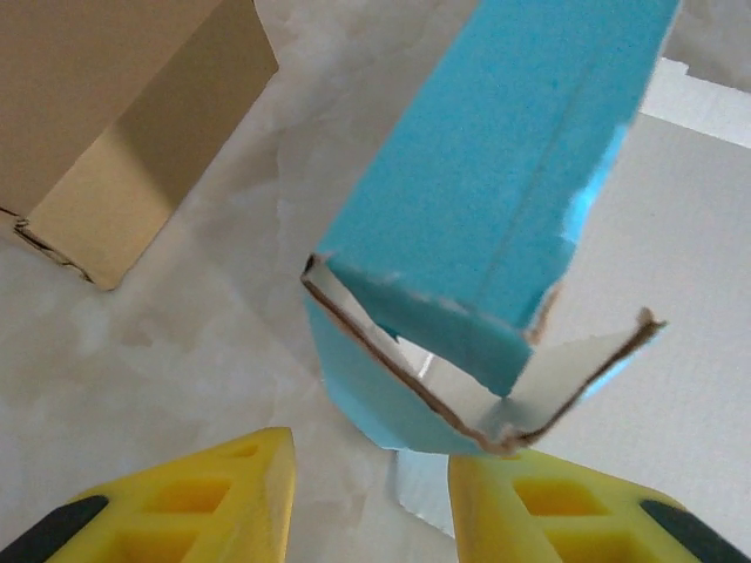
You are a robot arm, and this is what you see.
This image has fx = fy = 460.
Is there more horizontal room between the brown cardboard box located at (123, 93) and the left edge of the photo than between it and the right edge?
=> no
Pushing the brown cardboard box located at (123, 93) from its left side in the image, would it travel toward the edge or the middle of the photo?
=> the middle
